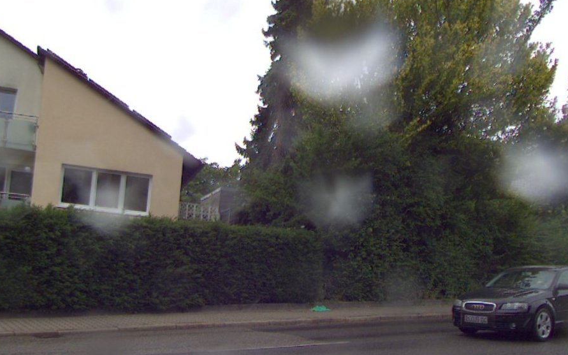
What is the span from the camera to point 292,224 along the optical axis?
17856 mm

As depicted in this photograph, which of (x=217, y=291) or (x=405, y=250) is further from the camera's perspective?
(x=405, y=250)

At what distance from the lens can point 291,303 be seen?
17044 millimetres

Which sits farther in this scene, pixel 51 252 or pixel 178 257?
pixel 178 257

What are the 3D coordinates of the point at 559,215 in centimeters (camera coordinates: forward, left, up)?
(2690, -1128, -156)

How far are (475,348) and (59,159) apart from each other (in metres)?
17.4

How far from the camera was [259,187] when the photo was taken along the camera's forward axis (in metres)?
19.5

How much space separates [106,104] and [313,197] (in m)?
9.27

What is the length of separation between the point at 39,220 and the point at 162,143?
10266 millimetres

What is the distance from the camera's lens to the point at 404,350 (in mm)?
9608

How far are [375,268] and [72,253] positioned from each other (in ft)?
29.9

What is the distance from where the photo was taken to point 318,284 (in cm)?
1784

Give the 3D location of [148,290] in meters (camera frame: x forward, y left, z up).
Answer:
(14.63, 3.24, -2.59)

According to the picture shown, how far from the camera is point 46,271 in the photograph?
13.2 m

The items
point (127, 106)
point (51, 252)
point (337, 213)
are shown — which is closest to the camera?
point (51, 252)

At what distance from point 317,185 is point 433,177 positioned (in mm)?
4510

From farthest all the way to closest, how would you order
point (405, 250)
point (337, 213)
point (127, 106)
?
point (127, 106) > point (405, 250) > point (337, 213)

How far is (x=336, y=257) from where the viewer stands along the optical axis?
60.7ft

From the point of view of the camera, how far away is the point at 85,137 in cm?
2255

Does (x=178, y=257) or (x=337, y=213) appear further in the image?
(x=337, y=213)

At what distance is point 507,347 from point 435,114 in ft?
41.4

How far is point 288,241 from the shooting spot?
673 inches

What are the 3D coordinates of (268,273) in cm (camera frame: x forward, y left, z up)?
(1664, 44, -247)
